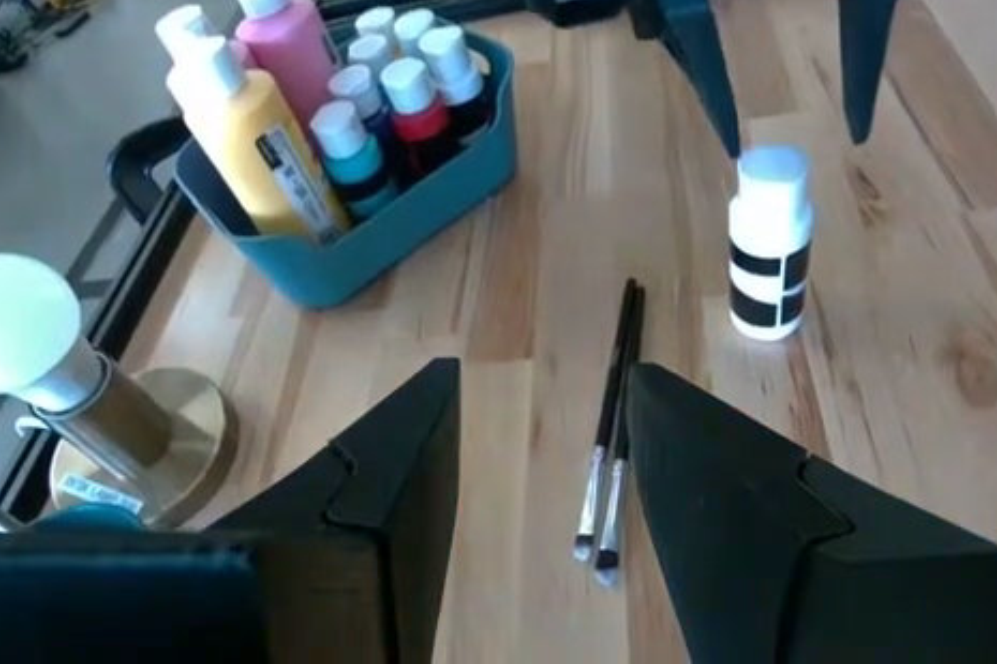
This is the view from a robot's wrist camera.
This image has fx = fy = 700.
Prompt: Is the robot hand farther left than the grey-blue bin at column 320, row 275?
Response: No.

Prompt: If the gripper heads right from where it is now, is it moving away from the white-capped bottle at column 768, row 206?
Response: No.

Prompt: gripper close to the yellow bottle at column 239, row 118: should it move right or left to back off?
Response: right

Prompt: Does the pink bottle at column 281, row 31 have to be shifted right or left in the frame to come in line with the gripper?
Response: right

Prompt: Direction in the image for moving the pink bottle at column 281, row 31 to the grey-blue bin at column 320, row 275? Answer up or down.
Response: down

